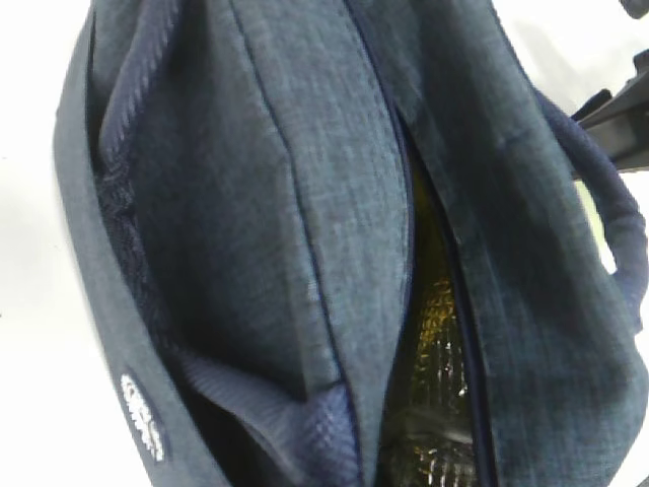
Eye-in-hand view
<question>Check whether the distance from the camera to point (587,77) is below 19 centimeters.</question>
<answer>no</answer>
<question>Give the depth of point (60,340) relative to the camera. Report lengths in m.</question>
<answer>~0.263 meters</answer>
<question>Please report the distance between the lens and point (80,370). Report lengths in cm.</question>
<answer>~26.4 centimeters</answer>
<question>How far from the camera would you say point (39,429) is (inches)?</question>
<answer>~10.1 inches</answer>
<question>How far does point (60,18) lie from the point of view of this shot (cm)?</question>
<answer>~27.9 centimeters</answer>
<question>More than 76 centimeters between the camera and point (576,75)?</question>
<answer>no</answer>
